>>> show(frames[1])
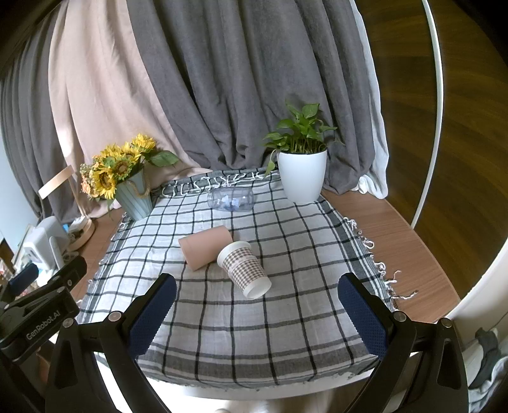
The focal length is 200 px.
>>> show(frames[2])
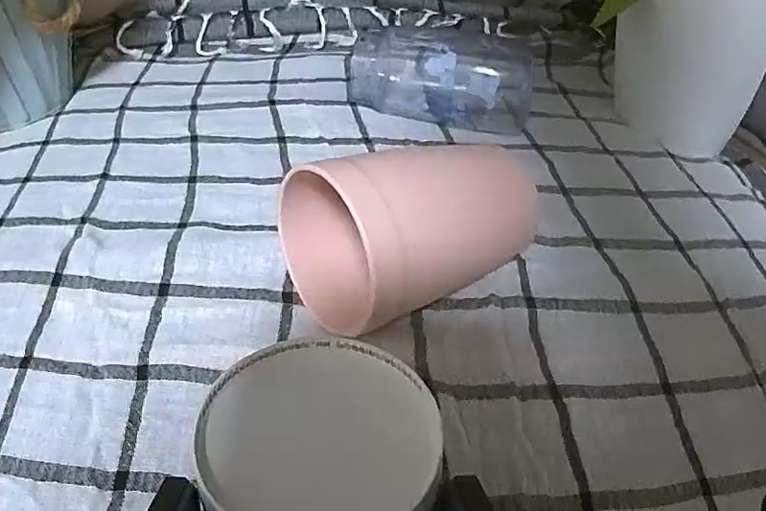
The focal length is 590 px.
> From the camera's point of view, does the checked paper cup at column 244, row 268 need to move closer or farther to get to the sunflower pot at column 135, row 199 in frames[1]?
Farther.
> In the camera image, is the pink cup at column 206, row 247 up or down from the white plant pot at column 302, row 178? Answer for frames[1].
Down.
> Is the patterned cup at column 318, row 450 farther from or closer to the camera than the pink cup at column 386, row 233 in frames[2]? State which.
Closer.
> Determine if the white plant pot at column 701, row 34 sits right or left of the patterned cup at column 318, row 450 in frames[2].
Right.
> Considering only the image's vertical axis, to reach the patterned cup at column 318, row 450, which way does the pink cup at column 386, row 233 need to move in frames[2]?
Down.
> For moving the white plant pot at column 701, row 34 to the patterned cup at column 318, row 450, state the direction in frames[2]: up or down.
Down.
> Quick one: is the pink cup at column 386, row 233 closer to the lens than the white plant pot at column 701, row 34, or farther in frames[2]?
Closer.
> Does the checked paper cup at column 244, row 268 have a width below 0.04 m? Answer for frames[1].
No.
